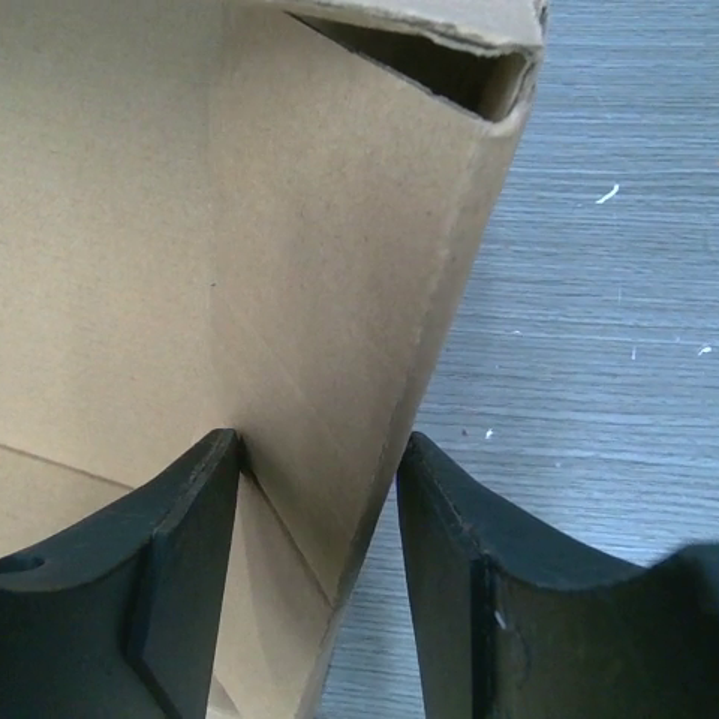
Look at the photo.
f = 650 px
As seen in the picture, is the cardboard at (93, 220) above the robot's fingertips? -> yes
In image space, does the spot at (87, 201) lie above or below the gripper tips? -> above
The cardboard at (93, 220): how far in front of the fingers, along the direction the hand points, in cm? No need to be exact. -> 4cm
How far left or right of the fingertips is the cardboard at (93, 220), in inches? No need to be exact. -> 2in to the left
